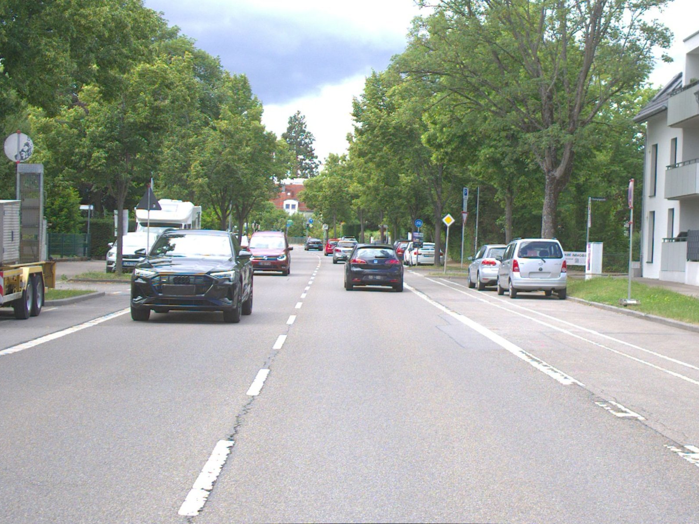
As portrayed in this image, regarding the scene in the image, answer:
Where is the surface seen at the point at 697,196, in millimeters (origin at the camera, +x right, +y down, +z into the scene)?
(12938, -2427, 55513)

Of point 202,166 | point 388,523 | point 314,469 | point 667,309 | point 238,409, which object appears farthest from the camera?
point 202,166

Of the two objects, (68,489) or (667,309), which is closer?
(68,489)

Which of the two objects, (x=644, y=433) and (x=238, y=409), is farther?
(x=238, y=409)

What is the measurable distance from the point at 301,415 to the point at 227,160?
59728mm

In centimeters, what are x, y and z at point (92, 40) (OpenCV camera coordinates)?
(-594, -509, 3465)

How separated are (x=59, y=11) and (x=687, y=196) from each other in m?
31.1

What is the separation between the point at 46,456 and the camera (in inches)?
409

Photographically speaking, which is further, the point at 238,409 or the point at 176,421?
the point at 238,409

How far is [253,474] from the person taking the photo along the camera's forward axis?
9.85 metres

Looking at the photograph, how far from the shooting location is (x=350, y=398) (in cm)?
1454

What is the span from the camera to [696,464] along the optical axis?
1064 cm

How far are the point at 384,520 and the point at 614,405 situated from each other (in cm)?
655

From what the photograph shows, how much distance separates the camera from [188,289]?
26700 millimetres

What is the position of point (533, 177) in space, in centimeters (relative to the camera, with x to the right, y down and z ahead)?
(757, -345, 6163)

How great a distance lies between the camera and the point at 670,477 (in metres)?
10.1

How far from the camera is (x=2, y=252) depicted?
24171 millimetres

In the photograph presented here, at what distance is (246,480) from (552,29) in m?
45.9

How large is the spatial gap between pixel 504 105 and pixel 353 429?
141 feet

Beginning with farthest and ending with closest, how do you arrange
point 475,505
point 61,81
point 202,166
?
point 202,166 > point 61,81 > point 475,505

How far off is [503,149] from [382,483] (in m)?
52.5

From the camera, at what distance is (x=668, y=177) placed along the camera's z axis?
6381cm

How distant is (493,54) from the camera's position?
58870mm
